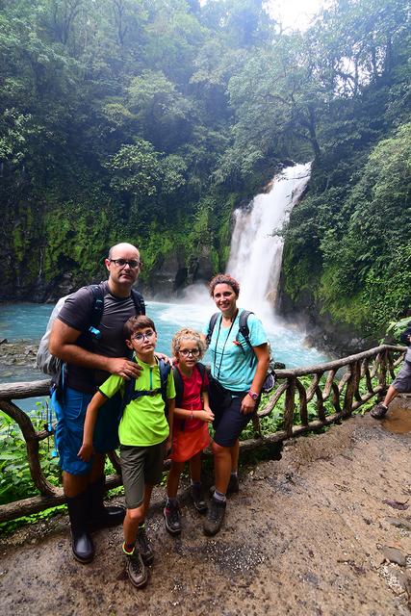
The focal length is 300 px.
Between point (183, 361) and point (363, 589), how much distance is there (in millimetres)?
1834

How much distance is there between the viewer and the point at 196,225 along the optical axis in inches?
716

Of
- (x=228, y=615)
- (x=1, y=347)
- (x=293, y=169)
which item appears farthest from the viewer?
(x=293, y=169)

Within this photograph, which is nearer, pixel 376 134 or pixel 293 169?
pixel 376 134

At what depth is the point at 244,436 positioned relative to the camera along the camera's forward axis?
3.20m

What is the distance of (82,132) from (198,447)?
20788 mm

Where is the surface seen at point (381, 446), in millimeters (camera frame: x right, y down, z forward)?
(2226, 1745, 3844)

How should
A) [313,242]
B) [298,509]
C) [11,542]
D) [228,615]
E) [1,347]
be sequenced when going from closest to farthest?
1. [228,615]
2. [11,542]
3. [298,509]
4. [1,347]
5. [313,242]

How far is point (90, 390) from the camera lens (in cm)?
191

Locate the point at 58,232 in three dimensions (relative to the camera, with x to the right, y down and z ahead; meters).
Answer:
(-7.91, -4.06, 16.34)

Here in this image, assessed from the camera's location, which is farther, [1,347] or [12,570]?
[1,347]

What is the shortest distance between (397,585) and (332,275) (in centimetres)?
940

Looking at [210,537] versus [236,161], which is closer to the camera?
[210,537]

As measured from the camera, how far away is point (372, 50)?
38.9ft

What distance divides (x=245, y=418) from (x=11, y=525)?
1.83 meters

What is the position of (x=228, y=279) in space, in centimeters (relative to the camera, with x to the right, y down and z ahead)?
(18, -22, 236)

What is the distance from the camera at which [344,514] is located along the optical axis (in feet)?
8.42

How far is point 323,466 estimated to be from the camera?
10.6 feet

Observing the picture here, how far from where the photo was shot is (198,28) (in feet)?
77.2

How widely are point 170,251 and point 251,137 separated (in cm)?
727

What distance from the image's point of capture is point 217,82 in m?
20.1

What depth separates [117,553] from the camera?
2.03m

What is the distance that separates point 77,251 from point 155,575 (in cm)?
1689
